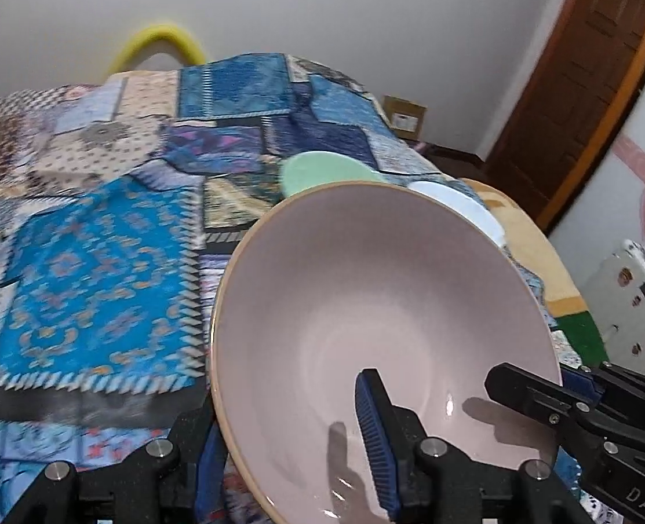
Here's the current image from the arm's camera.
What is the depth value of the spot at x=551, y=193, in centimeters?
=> 181.8 centimeters
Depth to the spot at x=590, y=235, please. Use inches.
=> 44.1 inches
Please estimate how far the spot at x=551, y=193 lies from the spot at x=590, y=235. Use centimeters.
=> 82.9 centimeters
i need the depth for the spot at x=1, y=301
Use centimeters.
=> 26.2 centimeters
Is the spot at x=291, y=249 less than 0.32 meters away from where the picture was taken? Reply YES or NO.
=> YES
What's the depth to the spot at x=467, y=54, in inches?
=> 67.6 inches
